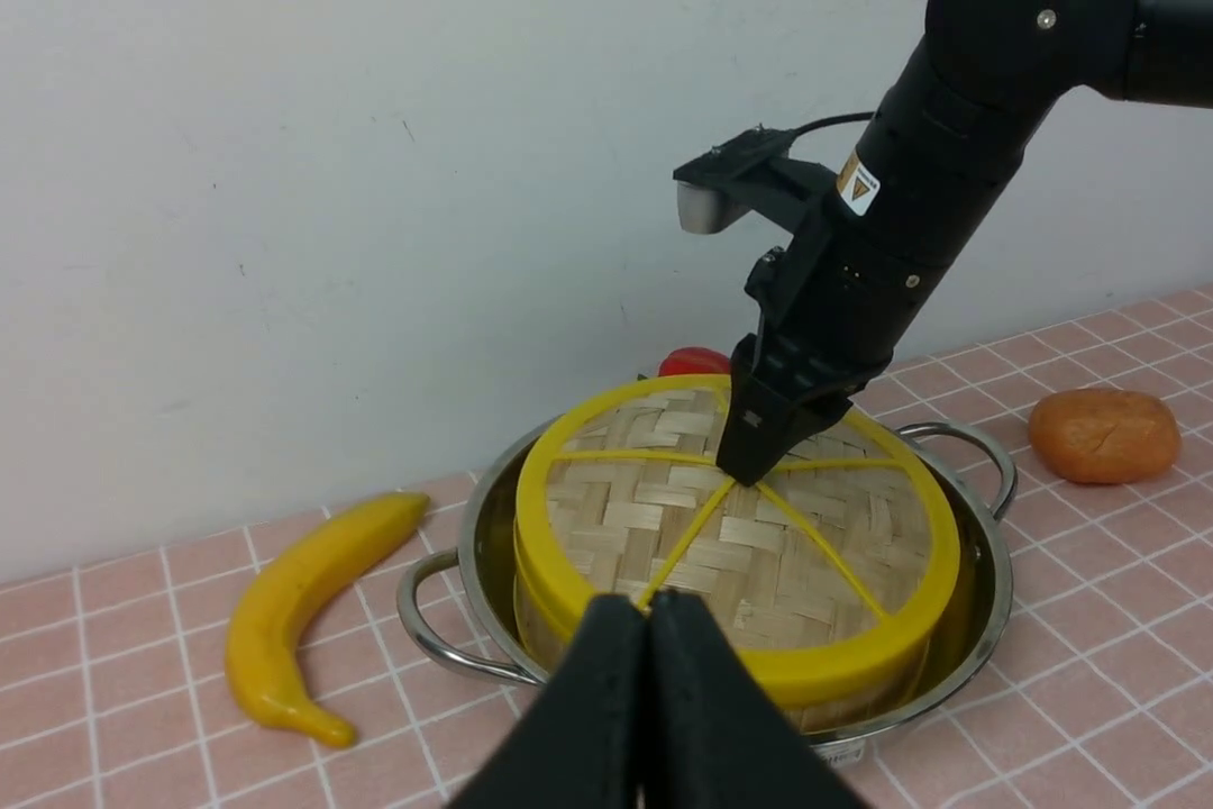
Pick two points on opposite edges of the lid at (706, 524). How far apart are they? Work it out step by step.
Real size ≈ 21.1 cm
Edges: (523, 469), (948, 597)
Size in the image = √((948 - 523)² + (597 - 469)²) = 444 px
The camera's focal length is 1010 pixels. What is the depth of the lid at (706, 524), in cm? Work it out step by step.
Depth = focal length × real size / size in the image = 1010 × 21.1 / 444 = 48.0 cm
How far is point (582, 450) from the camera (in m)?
0.520
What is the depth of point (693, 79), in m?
0.592
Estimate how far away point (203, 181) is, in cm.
50.8
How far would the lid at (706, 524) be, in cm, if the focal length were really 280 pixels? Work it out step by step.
Depth = focal length × real size / size in the image = 280 × 21.1 / 444 = 13.3 cm
